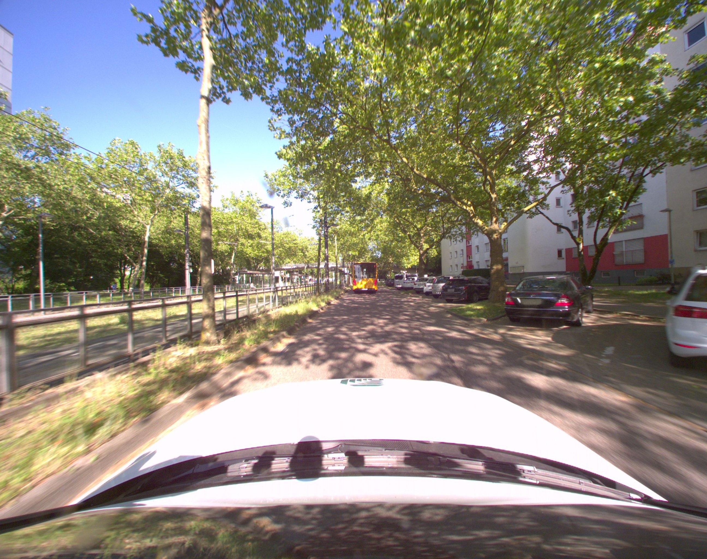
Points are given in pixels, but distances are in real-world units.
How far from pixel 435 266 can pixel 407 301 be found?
64650 millimetres

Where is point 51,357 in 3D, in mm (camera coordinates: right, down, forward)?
(-5012, 1286, 4324)

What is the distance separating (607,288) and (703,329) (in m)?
16.0

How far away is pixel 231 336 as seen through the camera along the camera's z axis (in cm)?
645

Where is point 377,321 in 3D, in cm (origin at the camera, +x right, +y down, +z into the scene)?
(68, 151, 923)

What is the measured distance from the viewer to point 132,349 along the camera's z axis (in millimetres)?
4244

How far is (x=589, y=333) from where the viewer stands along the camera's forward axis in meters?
6.33

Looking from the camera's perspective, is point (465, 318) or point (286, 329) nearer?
point (286, 329)

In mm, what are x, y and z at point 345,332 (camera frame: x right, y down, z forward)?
(-367, 1521, 7452)

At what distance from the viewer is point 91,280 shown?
111 feet

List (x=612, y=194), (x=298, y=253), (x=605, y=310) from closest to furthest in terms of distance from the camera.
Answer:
(x=605, y=310) → (x=612, y=194) → (x=298, y=253)

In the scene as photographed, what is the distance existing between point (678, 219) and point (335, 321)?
26328mm

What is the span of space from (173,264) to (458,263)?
53.6 m

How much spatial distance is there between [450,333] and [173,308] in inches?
608

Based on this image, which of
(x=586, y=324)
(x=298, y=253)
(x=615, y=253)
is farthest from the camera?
(x=298, y=253)

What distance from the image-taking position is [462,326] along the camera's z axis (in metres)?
7.99

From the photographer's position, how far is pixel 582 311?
8.02 m

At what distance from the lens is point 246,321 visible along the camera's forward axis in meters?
8.00

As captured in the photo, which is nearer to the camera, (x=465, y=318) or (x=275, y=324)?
(x=275, y=324)

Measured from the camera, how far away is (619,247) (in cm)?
2311

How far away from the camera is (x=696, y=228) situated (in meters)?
18.1

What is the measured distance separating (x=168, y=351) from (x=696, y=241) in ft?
98.7
